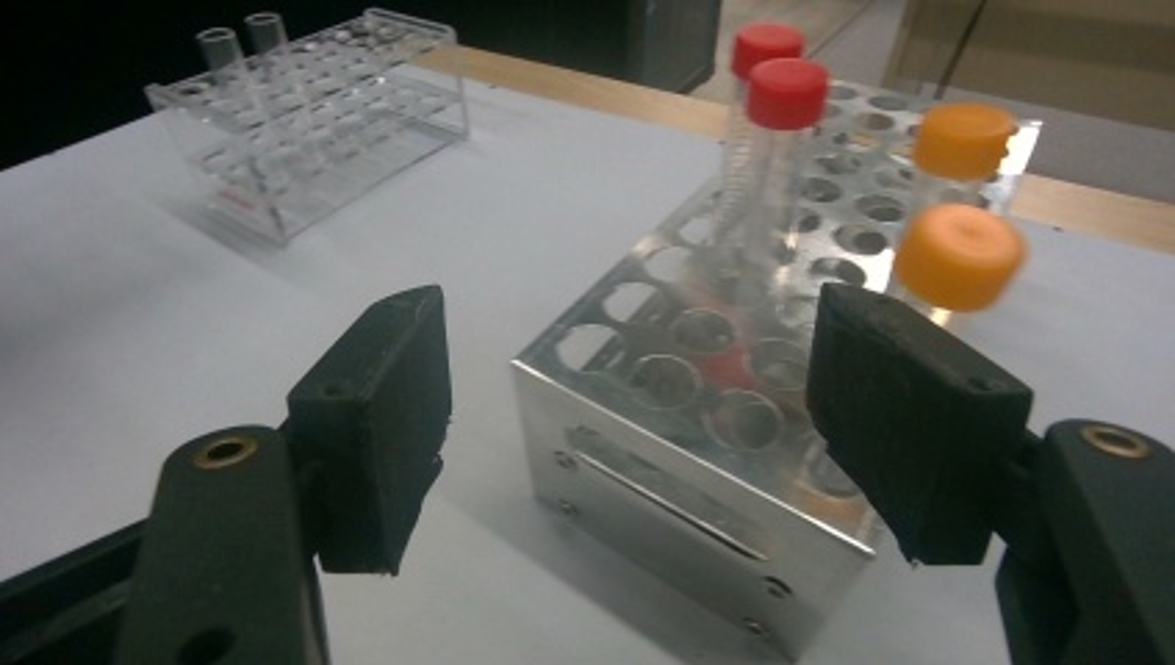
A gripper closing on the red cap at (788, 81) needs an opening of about 0.8 in.
